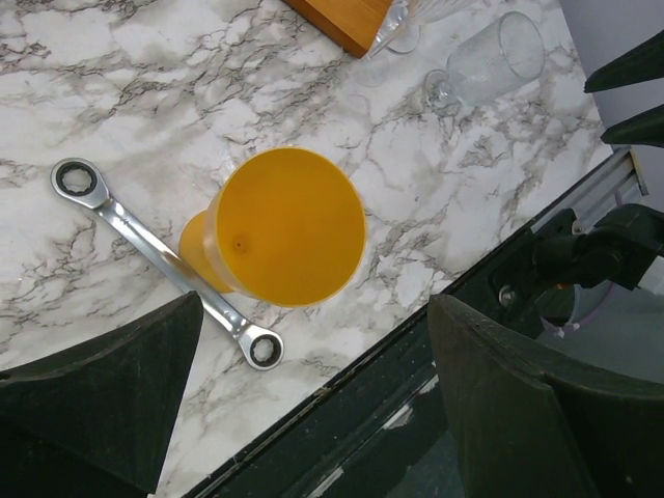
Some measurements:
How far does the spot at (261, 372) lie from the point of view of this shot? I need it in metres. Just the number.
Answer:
0.363
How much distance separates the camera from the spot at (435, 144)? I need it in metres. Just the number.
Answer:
0.476
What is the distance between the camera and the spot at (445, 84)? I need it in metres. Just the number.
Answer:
0.485
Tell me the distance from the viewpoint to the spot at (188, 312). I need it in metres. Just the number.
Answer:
0.135
